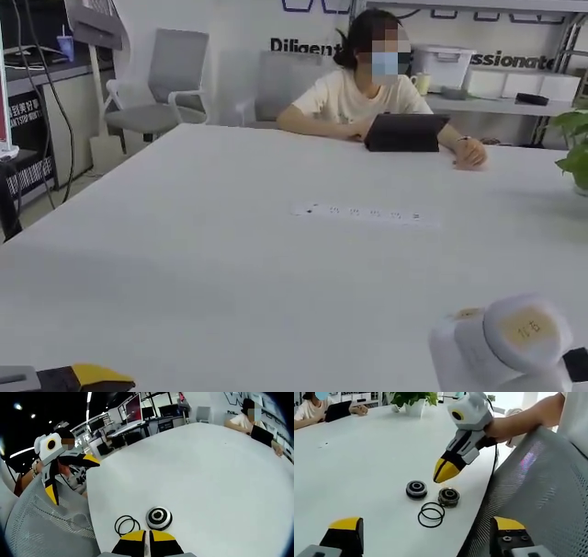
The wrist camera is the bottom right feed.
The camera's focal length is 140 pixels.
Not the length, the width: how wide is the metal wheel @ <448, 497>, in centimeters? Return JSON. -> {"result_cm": 4.1}
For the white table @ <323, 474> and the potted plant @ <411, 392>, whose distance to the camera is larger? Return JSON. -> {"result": "potted plant"}
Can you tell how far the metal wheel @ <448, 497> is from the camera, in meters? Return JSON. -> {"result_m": 0.259}
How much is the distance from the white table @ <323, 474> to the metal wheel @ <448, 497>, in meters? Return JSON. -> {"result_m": 0.330}
